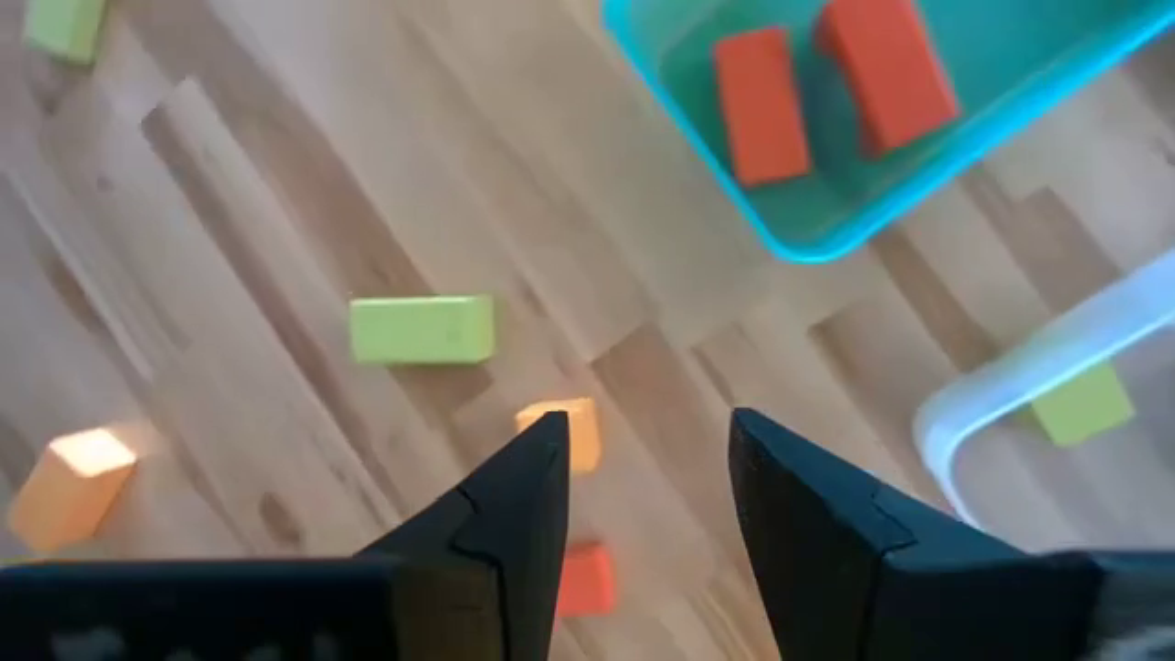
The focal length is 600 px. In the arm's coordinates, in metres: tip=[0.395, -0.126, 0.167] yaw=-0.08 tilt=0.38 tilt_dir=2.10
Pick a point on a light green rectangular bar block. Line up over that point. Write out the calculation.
Light green rectangular bar block: at (70, 33)
Spot straight below the gripper: (706, 355)
Gap right in the picture ≈ -0.332 m
Gap up in the picture ≈ 0.167 m
Picture right, in the arm's axes = (cos(yaw), sin(yaw)) = (cos(-0.08), sin(-0.08)) = (0.997, -0.080)
Picture up, in the arm's axes = (-sin(yaw), cos(yaw)) = (0.080, 0.997)
Move = gap right * picture right + gap up * picture up = -0.332 * (0.997, -0.080) + 0.167 * (0.080, 0.997) = (-0.318, 0.193) m
Target = tip + move = (0.395, -0.126) + (-0.318, 0.193) = (0.077, 0.067) m
Distance to move = sqrt((-0.318)^2 + 0.193^2) = 0.372 m
Lined up already (within 0.02 m)? 0.372 >= 0.02, so no
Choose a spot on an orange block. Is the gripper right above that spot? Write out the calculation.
Orange block: at (753, 56)
Spot straight below the gripper: (706, 355)
Gap right in the picture ≈ 0.020 m
Gap up in the picture ≈ 0.126 m
Picture right, in the arm's axes = (cos(yaw), sin(yaw)) = (cos(-0.08), sin(-0.08)) = (0.997, -0.080)
Picture up, in the arm's axes = (-sin(yaw), cos(yaw)) = (0.080, 0.997)
Move = gap right * picture right + gap up * picture up = 0.020 * (0.997, -0.080) + 0.126 * (0.080, 0.997) = (0.030, 0.124) m
Target = tip + move = (0.395, -0.126) + (0.030, 0.124) = (0.425, -0.002) m
Distance to move = sqrt(0.030^2 + 0.124^2) = 0.128 m
Lined up (within 0.02 m)? 0.128 >= 0.02, so no
